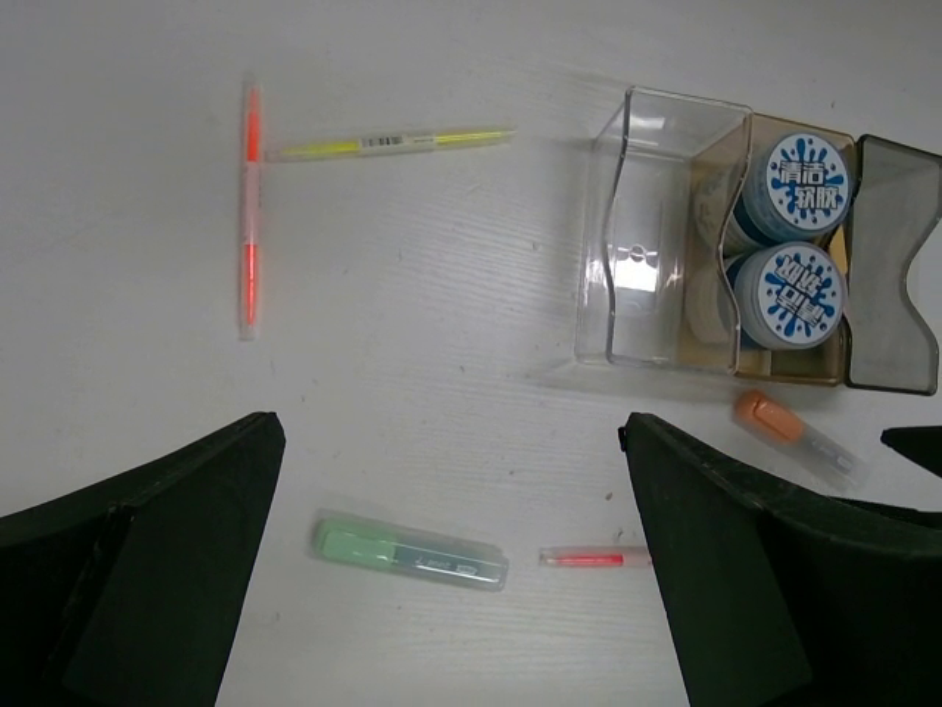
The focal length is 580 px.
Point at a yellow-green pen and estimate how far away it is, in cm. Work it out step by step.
Pixel: (406, 140)
Opposite edges: (266, 152), (513, 134)
Size in pixels = √((513 − 266)² + (152 − 134)²) = 248 px
True size ≈ 15.4 cm
Distance = focal length × true size / size in pixels = 580 × 15.4 / 248 = 36.0 cm
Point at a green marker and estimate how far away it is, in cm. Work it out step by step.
Pixel: (351, 541)
Opposite edges: (315, 533), (507, 571)
Size in pixels = √((507 − 315)² + (571 − 533)²) = 196 px
True size ≈ 12.3 cm
Distance = focal length × true size / size in pixels = 580 × 12.3 / 196 = 36.4 cm
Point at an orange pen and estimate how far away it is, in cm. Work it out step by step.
Pixel: (253, 95)
Opposite edges: (248, 339), (253, 78)
Size in pixels = √((253 − 248)² + (339 − 78)²) = 261 px
True size ≈ 15.4 cm
Distance = focal length × true size / size in pixels = 580 × 15.4 / 261 = 34.2 cm
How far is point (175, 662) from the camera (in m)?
0.10
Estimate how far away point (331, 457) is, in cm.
34.5
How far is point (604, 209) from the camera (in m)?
0.39
